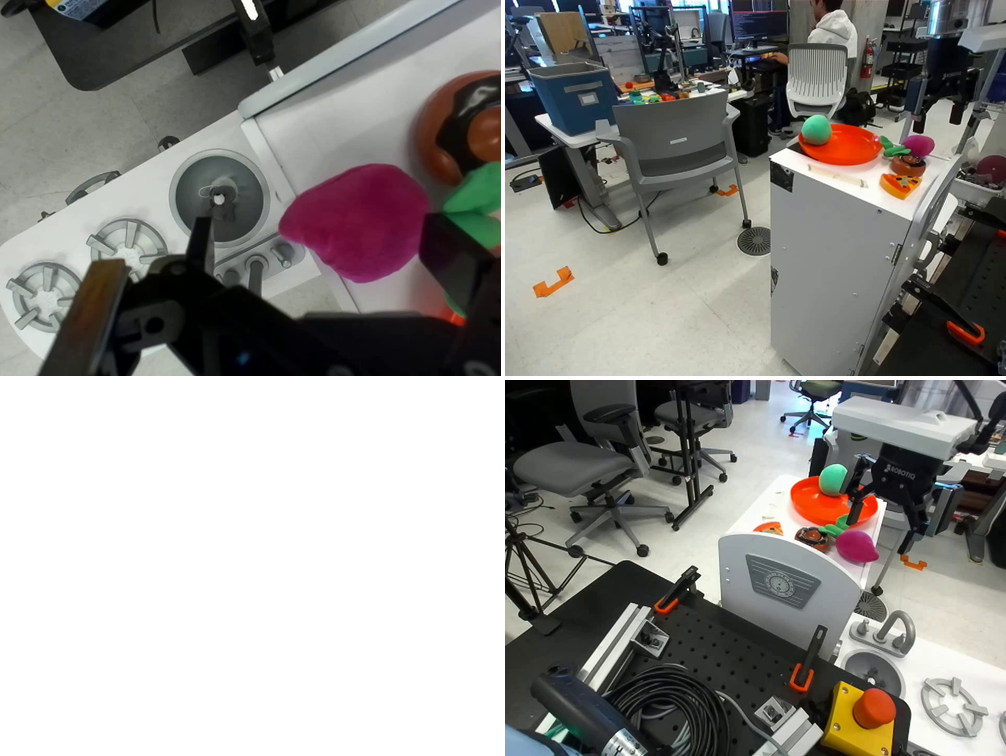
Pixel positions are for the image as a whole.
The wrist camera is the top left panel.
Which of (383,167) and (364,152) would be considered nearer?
(383,167)

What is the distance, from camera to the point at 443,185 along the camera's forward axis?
0.667ft

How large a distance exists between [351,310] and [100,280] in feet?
0.547

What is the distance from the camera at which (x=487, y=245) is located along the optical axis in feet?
0.630

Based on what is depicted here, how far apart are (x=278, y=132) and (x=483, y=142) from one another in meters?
0.100

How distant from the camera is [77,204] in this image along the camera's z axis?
63.6cm

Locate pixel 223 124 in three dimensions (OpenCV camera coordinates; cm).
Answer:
(-4.2, -9.9, 59.4)

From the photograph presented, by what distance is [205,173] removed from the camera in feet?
2.095

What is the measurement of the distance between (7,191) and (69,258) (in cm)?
63.0

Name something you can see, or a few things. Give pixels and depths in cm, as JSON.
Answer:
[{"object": "white bench", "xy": [360, 125], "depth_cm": 20.9}, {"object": "rounded magenta-purple plush toy", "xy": [360, 222], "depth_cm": 17.5}]

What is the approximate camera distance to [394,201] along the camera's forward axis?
0.581 ft

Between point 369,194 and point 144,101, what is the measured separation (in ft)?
3.159

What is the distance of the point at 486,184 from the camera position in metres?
0.177

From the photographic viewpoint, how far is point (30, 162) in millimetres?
1102

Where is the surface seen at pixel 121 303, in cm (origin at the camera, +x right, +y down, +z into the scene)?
(-3.4, 3.0, 10.0)

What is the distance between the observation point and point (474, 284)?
5.03 inches

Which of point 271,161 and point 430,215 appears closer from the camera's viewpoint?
point 430,215

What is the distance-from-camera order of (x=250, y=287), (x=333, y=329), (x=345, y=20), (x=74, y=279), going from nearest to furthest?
(x=333, y=329), (x=250, y=287), (x=74, y=279), (x=345, y=20)
